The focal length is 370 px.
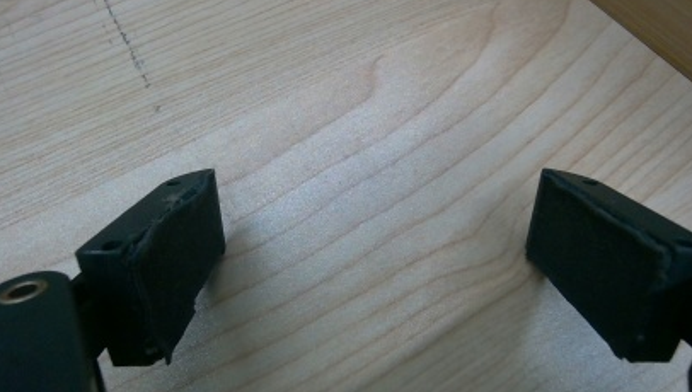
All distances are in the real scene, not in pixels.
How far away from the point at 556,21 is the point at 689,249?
112mm

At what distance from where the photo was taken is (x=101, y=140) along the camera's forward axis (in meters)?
0.113

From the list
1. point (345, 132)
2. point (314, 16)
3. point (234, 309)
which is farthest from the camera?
point (314, 16)

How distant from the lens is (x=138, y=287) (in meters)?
0.061

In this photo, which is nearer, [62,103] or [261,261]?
[261,261]

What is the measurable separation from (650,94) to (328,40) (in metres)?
0.109

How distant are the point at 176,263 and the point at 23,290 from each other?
23mm

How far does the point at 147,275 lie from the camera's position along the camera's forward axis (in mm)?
63

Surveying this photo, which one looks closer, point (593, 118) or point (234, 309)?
point (234, 309)

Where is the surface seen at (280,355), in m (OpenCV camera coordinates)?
(-0.016, 0.038, 0.088)

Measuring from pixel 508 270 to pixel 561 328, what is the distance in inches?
0.72

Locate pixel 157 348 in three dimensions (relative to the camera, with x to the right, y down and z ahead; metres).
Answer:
(-0.033, 0.027, 0.064)

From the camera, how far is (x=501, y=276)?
96 mm

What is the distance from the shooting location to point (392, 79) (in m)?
0.123

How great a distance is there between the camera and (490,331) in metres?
0.090

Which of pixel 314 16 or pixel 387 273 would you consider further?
pixel 314 16

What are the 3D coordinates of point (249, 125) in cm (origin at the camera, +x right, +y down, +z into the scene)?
(-3.0, -2.2, 11.6)

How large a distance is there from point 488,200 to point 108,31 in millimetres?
141

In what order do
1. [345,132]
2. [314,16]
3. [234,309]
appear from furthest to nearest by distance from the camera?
1. [314,16]
2. [345,132]
3. [234,309]

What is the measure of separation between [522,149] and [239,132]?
0.087 m

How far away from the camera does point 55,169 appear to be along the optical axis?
0.109 m

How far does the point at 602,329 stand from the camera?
0.213 ft

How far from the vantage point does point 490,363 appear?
0.087m
